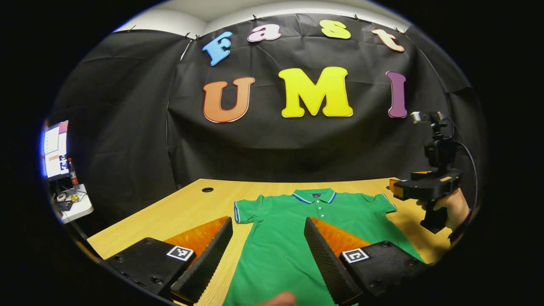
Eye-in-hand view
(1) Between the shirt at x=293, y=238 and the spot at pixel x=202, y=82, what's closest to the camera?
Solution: The shirt at x=293, y=238
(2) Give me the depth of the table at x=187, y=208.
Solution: Approx. 37.5 cm
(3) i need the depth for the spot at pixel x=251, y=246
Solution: Approx. 23.7 cm
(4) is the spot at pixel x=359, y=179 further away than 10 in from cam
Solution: Yes
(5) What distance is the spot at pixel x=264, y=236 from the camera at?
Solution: Approx. 27.3 cm
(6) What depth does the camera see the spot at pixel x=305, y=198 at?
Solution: Approx. 45.2 cm
